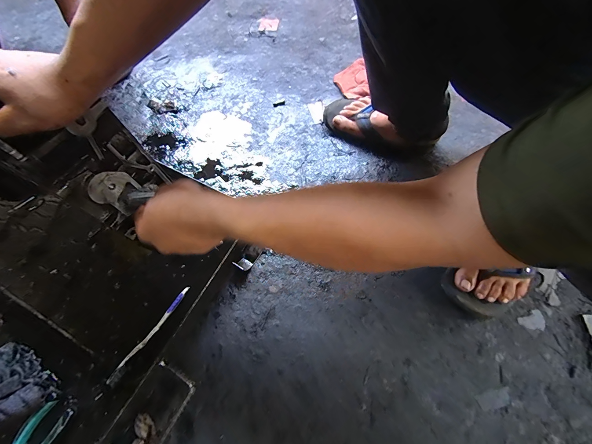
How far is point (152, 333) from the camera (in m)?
0.440
